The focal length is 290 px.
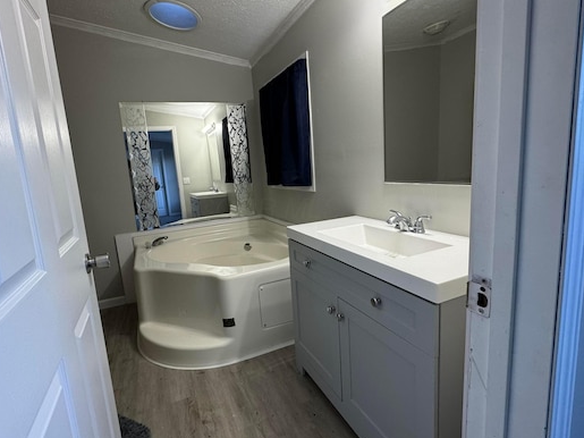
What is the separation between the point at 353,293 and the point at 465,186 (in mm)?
636

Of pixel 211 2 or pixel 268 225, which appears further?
pixel 268 225

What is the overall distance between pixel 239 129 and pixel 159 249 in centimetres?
149

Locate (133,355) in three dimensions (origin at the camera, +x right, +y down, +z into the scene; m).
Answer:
(-1.11, 0.94, 1.98)

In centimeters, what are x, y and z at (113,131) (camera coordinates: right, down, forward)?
(-165, -82, 254)

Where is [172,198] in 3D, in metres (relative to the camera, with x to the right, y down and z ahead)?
(-1.31, -0.23, 3.08)

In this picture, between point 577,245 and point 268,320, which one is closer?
point 577,245

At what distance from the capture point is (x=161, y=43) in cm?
259

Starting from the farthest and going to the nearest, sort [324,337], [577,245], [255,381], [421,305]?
[255,381]
[324,337]
[421,305]
[577,245]

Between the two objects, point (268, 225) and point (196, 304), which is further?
point (268, 225)

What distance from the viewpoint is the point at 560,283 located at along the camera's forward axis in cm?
43

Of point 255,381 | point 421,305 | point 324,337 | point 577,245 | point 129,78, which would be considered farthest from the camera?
point 129,78

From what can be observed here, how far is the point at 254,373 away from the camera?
70.0 inches

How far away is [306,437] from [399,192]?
1.24m

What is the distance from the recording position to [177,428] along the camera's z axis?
142cm

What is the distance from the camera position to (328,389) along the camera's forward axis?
146 centimetres

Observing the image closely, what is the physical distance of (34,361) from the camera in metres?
0.44

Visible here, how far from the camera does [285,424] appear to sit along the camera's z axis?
143 centimetres

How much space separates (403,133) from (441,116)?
20 centimetres

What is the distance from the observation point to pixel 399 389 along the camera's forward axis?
103cm

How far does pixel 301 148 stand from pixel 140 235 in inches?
69.8

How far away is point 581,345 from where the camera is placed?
1.49ft

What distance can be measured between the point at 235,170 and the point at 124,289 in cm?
164
